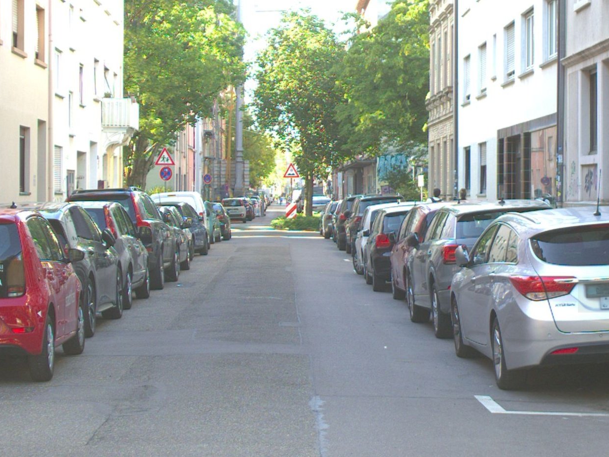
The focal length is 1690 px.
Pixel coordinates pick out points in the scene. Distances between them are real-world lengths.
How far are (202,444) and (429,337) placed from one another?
8672 mm

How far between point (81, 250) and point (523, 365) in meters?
4.89

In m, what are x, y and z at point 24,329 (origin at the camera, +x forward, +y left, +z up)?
(14.01, 2.31, -0.82)

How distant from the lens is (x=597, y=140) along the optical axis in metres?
30.9

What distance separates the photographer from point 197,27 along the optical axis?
7648cm

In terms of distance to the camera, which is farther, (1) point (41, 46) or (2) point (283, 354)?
(1) point (41, 46)

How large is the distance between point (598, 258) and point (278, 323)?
7.93 metres

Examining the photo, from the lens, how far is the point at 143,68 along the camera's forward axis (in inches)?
2789

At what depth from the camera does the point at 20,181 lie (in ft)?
128

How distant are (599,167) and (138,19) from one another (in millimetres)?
38877

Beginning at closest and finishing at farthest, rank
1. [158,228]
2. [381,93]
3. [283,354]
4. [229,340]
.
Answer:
[283,354] → [229,340] → [158,228] → [381,93]

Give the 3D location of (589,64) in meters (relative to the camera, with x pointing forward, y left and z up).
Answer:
(31.52, -5.34, 3.05)

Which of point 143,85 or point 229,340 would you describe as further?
point 143,85

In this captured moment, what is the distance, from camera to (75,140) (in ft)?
158

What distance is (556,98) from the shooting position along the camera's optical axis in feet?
117

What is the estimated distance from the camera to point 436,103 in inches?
2728

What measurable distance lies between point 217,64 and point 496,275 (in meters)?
58.0

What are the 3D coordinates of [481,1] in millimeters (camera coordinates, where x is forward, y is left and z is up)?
(51513, -5409, 6906)

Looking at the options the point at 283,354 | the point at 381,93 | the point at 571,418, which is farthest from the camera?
the point at 381,93

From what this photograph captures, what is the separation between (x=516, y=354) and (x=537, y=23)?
26.0m

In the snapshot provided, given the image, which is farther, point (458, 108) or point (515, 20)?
point (458, 108)

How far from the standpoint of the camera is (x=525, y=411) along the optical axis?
12774 millimetres

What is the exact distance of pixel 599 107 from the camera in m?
30.9
